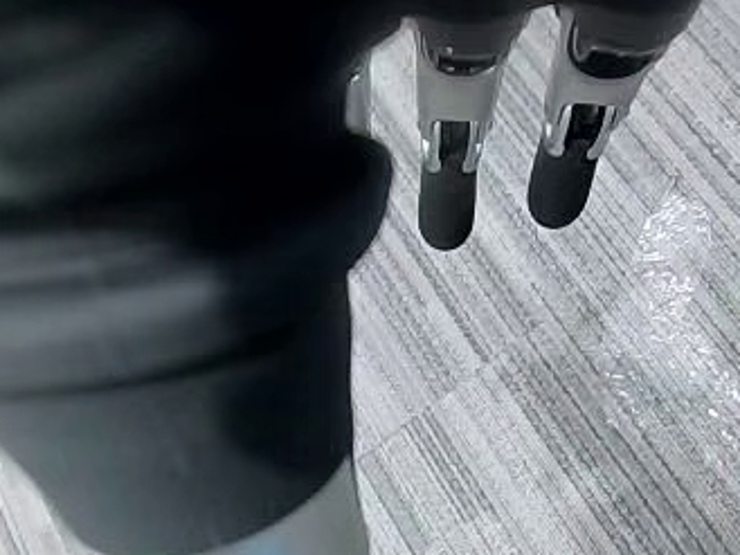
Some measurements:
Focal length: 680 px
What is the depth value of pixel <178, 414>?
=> 7.3 centimeters
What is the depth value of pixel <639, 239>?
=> 57.2 centimeters
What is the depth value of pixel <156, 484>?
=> 7.8 centimeters
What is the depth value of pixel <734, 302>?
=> 53.4 centimeters
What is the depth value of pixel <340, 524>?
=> 9.3 centimeters
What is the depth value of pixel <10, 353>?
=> 6.3 centimeters
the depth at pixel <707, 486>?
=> 51.7 centimeters
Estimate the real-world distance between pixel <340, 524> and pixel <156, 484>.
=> 2.8 centimeters
